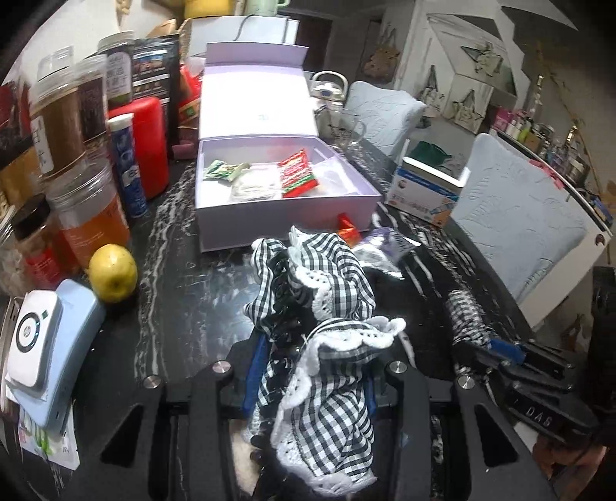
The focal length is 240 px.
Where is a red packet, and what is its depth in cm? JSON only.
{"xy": [298, 178], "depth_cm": 34.1}
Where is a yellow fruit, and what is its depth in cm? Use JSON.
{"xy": [112, 270], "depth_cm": 15.6}
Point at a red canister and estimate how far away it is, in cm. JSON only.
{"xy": [148, 122], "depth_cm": 22.5}
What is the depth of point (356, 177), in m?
0.33
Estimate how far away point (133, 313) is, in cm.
17.9
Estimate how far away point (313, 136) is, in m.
0.41
